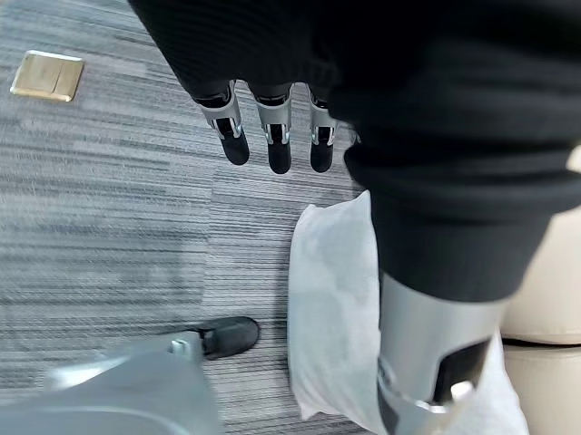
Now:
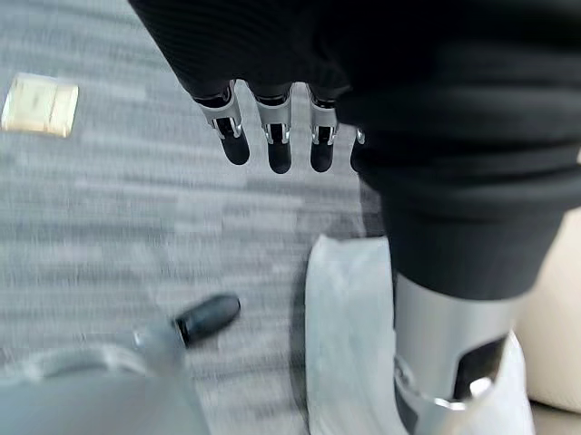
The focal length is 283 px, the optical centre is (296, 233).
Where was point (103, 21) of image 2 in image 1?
[111, 8]
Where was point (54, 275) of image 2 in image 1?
[47, 224]
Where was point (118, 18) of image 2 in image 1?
[124, 6]
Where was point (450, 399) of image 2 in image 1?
on the gripper
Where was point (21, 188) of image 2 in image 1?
[24, 146]
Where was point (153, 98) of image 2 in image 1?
[153, 74]
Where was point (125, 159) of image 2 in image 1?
[122, 126]
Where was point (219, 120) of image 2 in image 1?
on the gripper
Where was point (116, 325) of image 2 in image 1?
[103, 274]
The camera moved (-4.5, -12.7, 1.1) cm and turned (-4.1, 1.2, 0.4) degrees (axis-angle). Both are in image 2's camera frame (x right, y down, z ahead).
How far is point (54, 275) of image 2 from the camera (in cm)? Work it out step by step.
Match in image 1: (47, 224)
Lens distortion: small
Without the rotation = (47, 224) rotated by (4.1, -1.2, -0.4) degrees = (35, 205)
Shift in y = 205 − 275 = -70 px
Pixels from centre = 205 − 233 = -28 px
Depth = (focal length × move down − pixels from centre × move ahead) / shift = (283 × (-12.7) − (-28) × 1.1) / (-70) = (-3594.1 − (-30.8)) / (-70) = -3563.3 / (-70) = 50.9 cm
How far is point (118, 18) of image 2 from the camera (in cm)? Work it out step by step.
Match in image 1: (124, 6)
Lens distortion: small
Without the rotation = (124, 6) rotated by (4.1, -1.2, -0.4) degrees = (103, -32)
Shift in y = -32 − 18 = -50 px
Pixels from centre = -32 − 233 = -265 px
Depth = (focal length × move down − pixels from centre × move ahead) / shift = (283 × (-12.7) − (-265) × 1.1) / (-50) = (-3594.1 − (-291.5)) / (-50) = -3302.6 / (-50) = 66.1 cm
